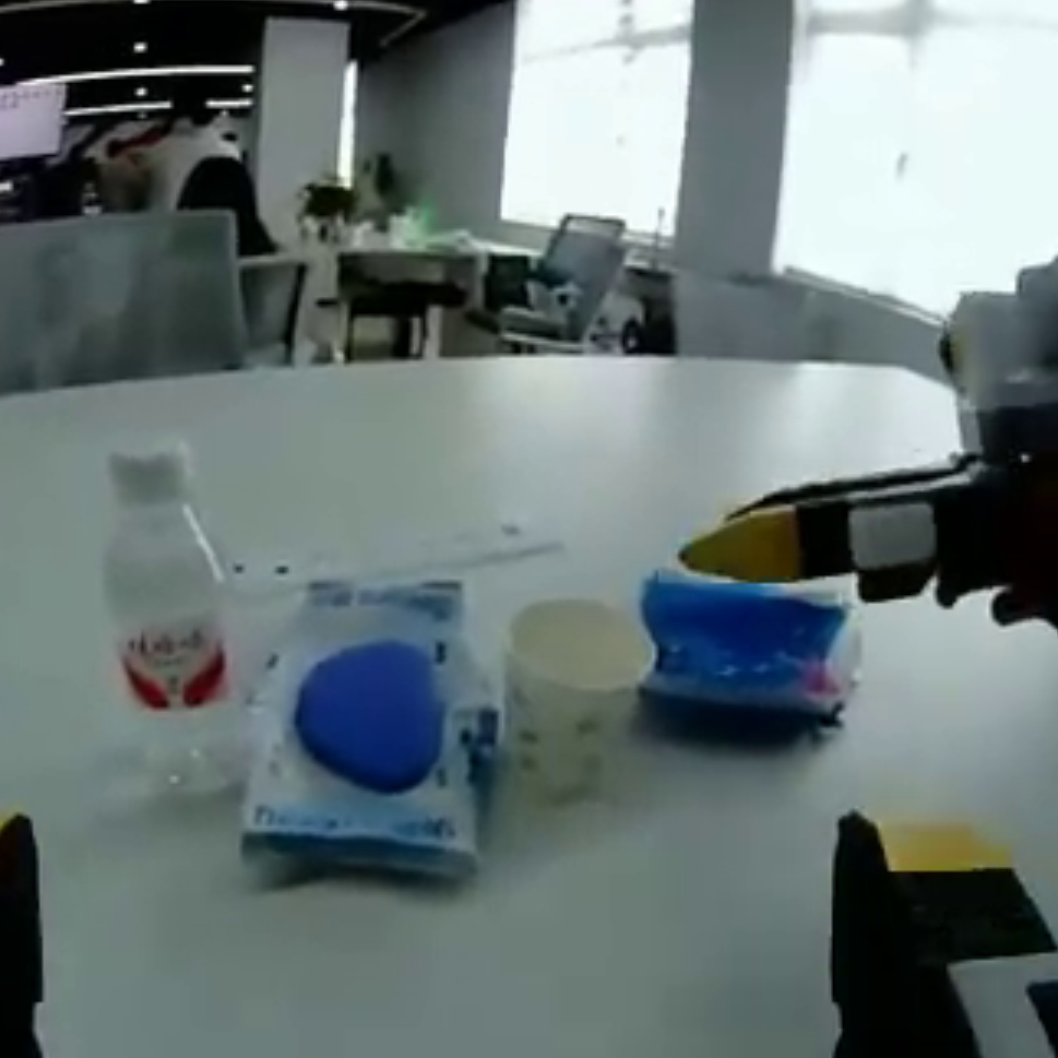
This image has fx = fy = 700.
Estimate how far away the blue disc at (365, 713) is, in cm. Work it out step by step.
True span ≈ 7.8 cm
Edge pixels: (297, 706), (441, 722)
Span in pixels = √((441 − 297)² + (722 − 706)²) = 145 px
Distance = focal length × true span ÷ span in pixels = 700 × 7.8 ÷ 145 = 37.7 cm
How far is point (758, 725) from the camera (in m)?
0.38
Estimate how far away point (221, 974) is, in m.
0.23
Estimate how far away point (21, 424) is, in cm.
77.5
